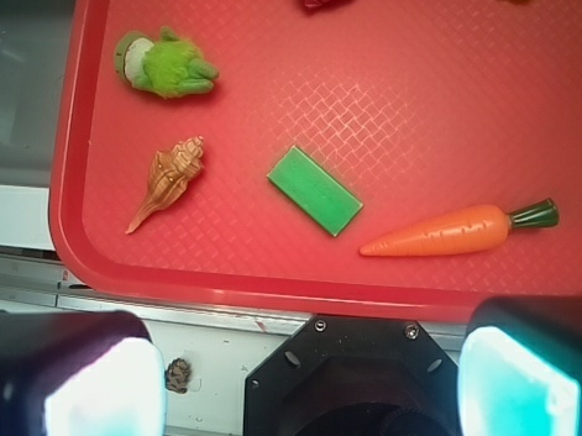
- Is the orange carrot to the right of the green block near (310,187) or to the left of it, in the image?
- right
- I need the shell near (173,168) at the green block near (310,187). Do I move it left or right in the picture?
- right
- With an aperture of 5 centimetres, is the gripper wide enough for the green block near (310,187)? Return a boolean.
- true
